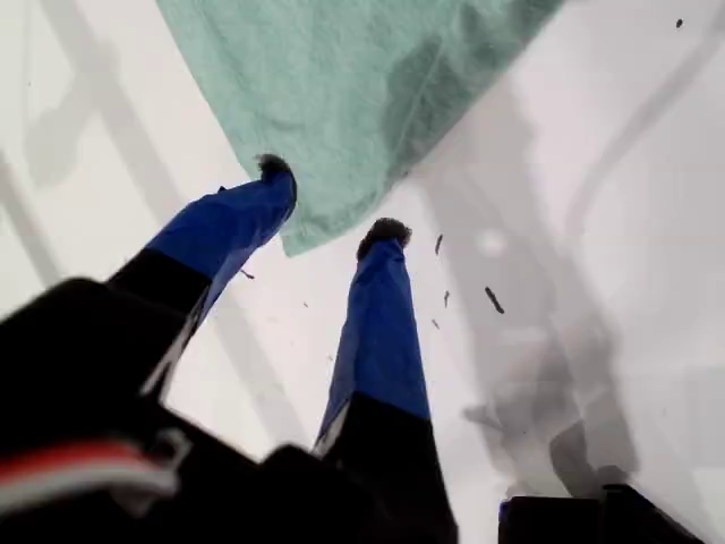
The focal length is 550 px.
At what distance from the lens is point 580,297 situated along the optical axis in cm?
24.4

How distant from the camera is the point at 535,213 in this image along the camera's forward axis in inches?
9.42

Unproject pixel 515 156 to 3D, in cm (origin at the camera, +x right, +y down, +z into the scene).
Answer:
(6.6, -4.9, 23.5)

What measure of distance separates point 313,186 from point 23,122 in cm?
21.0

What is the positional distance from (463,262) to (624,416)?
0.329ft

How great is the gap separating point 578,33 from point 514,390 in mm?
161

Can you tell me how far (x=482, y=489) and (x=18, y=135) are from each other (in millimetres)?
356

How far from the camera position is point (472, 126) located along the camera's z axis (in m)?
0.238

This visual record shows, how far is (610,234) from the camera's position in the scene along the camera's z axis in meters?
0.229

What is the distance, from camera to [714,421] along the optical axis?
0.784 ft

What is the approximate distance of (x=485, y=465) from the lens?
0.296 metres

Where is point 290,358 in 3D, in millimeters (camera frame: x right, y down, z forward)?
(-41, 51, 329)

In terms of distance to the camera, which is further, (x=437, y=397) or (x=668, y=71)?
(x=437, y=397)

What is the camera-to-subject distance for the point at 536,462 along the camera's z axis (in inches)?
11.12

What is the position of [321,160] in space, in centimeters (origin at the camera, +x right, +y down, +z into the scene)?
(-1.9, -5.5, 27.1)

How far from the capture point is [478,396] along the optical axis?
0.928ft

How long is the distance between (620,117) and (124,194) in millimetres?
274

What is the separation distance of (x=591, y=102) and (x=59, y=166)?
31.1cm

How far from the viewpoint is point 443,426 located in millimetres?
299

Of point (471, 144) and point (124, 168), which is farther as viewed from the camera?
point (124, 168)
